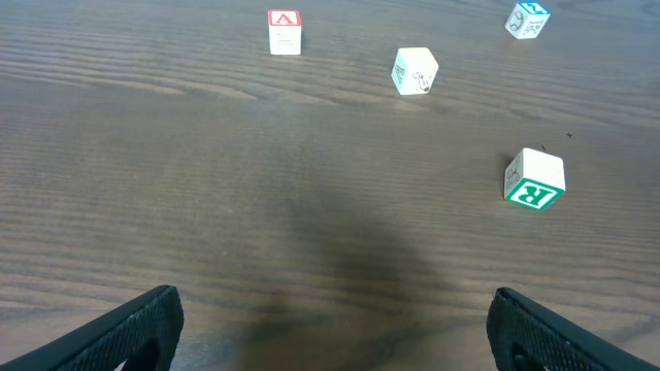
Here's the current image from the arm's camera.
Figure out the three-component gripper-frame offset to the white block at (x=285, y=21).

0.044 meters left, then 0.074 meters up, then 0.277 meters forward

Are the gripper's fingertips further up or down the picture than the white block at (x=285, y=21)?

down

